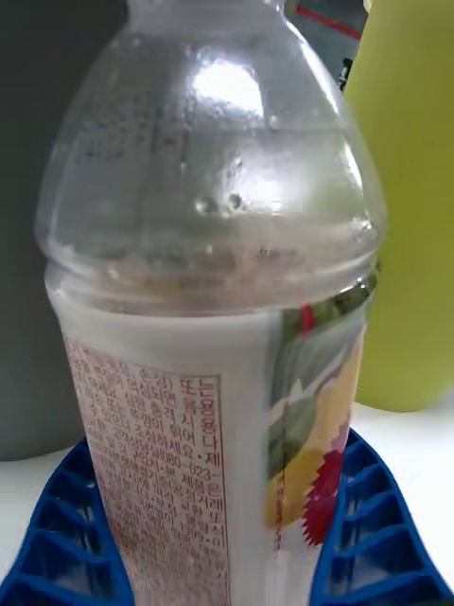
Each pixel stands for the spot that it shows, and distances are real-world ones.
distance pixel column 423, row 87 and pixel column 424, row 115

1.3 centimetres.

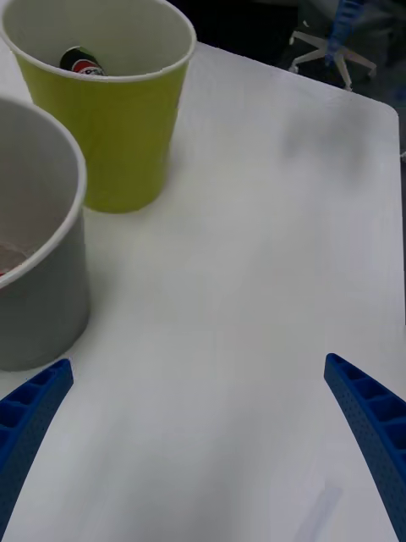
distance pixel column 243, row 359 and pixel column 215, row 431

9.2 centimetres.

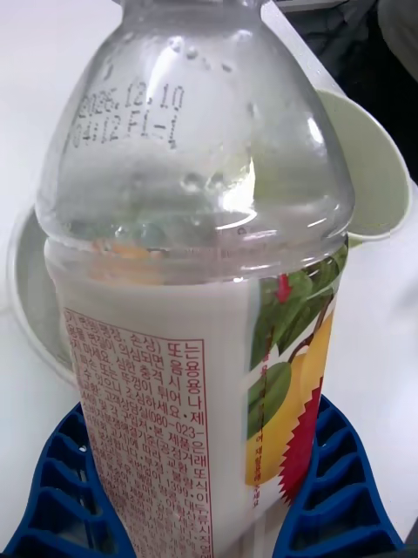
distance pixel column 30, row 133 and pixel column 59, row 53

16.8 centimetres.

